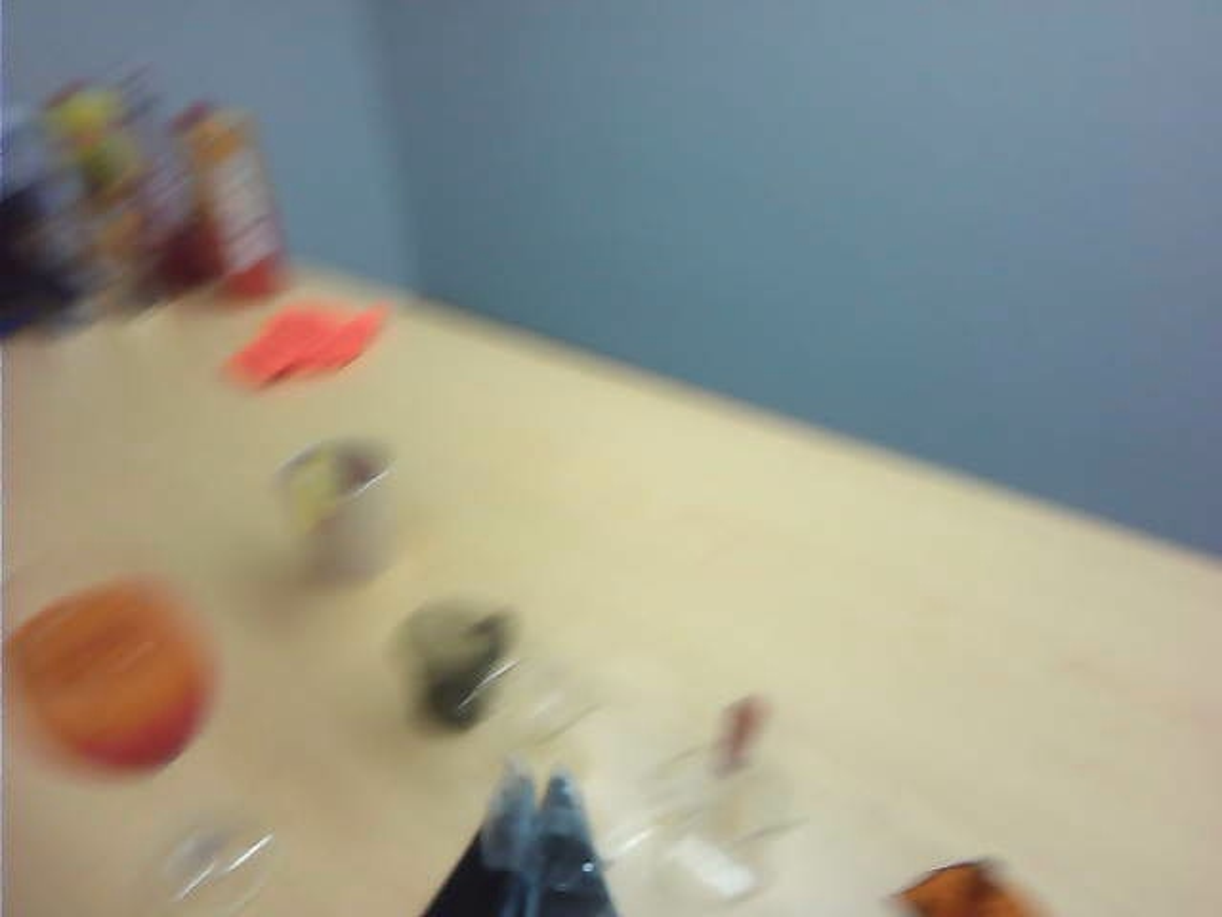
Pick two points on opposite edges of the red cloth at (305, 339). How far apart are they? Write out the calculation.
Physical span: about 17.6 cm
Endpoints: (233, 356), (382, 321)
Span in pixels = sqrt((382 - 233)^2 + (356 - 321)^2) = 153 px
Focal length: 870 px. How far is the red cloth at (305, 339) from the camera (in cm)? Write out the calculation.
Distance from the camera = focal length * physical span / span in pixels = 870 * 17.6 / 153 = 100.1 cm
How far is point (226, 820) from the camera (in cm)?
49.2
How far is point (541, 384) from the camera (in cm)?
96.7
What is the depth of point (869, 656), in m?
0.612
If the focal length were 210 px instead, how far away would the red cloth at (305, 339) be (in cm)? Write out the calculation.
Distance from the camera = focal length * physical span / span in pixels = 210 * 17.6 / 153 = 24.2 cm
